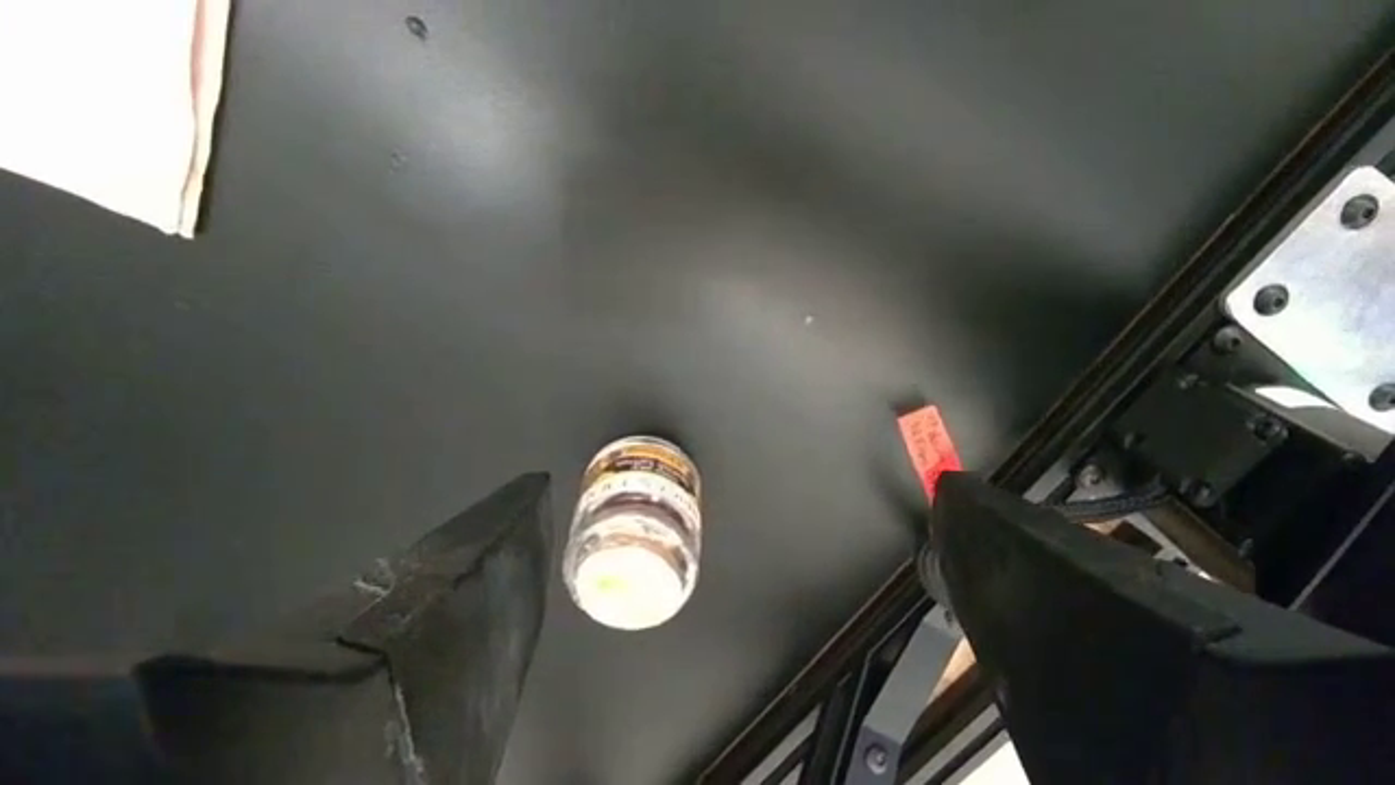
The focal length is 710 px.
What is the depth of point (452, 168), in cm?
20.9
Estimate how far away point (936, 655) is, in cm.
24.1
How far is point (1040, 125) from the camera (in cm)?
20.2
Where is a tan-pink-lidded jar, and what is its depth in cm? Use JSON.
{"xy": [633, 530], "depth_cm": 19.8}
